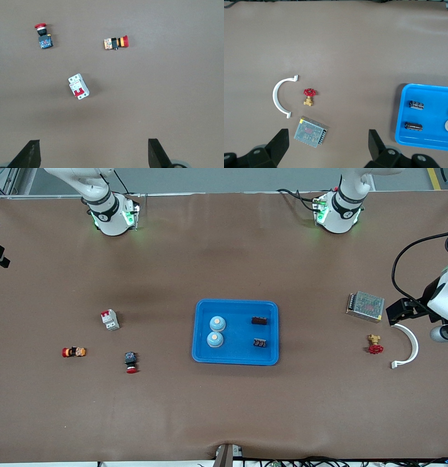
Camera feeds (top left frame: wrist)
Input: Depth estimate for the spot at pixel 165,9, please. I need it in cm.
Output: The camera is 59.4 cm from the spot at pixel 165,9.
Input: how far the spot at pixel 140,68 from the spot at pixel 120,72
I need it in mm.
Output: Roughly 73 mm in a straight line.
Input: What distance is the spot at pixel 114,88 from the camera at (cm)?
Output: Maybe 63.7 cm.
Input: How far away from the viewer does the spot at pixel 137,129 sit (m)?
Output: 0.661 m from the camera.
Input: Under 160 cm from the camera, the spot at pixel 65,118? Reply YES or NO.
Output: YES
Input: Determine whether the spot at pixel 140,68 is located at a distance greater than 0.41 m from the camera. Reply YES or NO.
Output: YES
